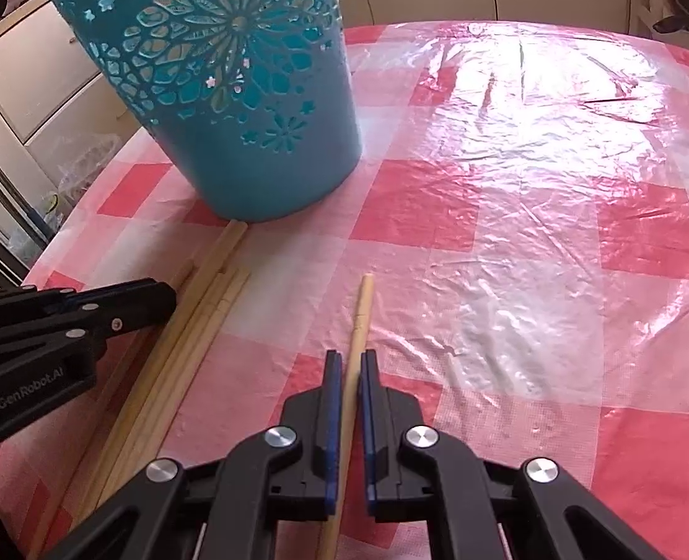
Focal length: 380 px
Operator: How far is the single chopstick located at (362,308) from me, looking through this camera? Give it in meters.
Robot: The single chopstick located at (362,308) sits about 0.148 m away.
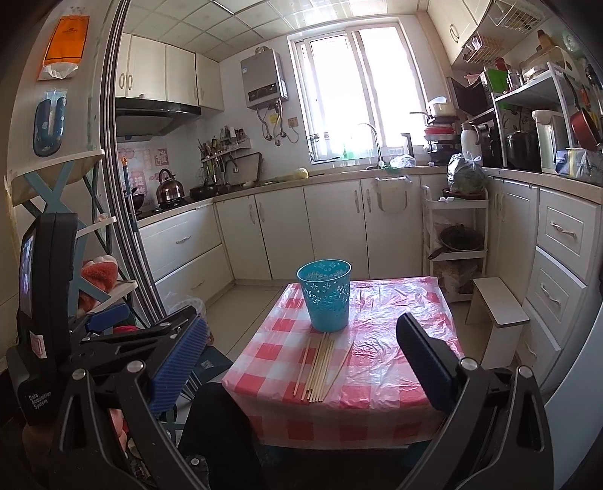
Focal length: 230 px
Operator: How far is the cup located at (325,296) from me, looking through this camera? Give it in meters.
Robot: The cup located at (325,296) sits about 0.532 m away.
